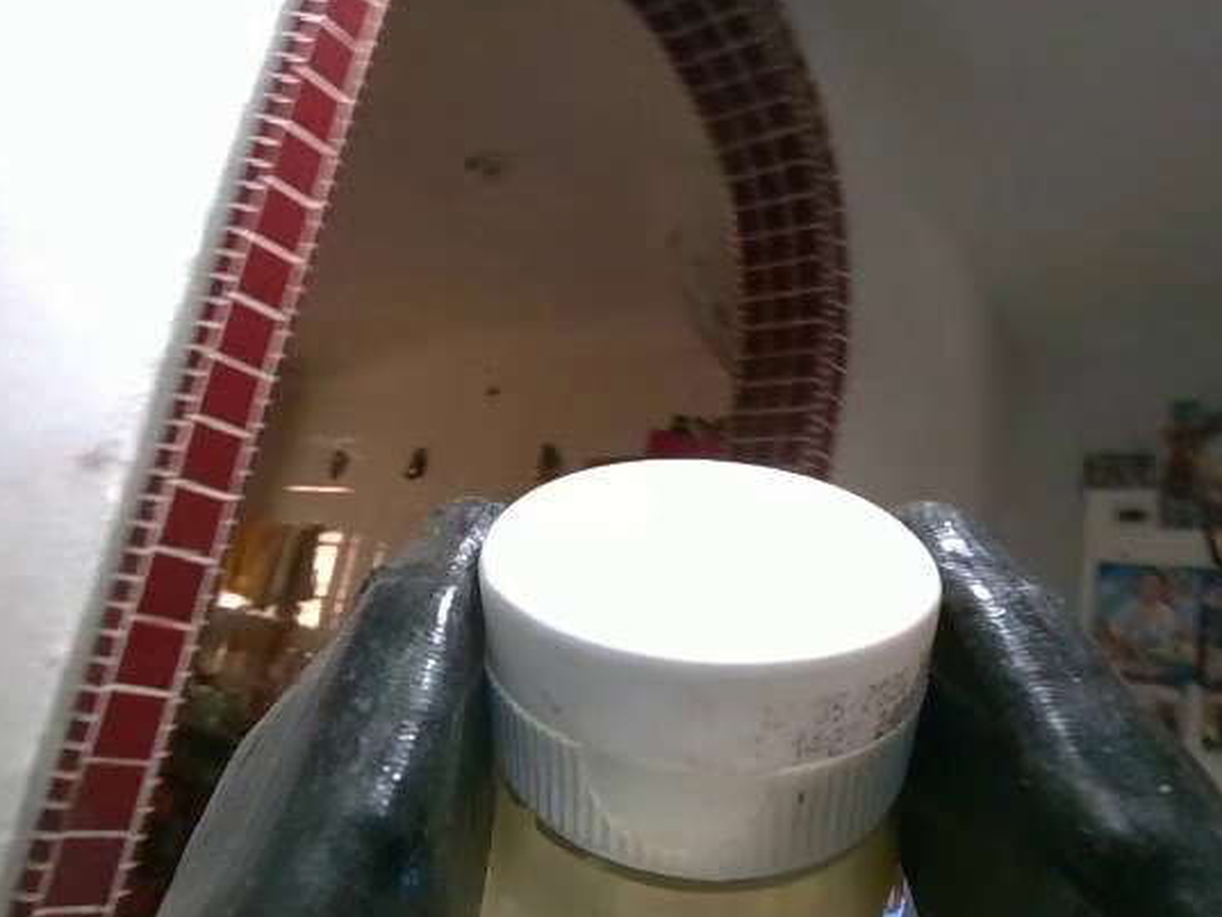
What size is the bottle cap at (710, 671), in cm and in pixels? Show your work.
Actual size ~ 3.2 cm
Edge pixels: (490, 671), (925, 671)
Size in the image = 925 - 490 = 435 px
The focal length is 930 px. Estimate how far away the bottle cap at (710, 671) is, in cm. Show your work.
Distance = focal length * actual size / size in the image = 930 * 3.2 / 435 = 6.8 cm
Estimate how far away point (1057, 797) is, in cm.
5.8
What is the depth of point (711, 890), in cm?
7.0
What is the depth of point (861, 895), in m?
0.075
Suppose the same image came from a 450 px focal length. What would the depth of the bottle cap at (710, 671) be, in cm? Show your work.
Distance = focal length * actual size / size in the image = 450 * 3.2 / 435 = 3.3 cm
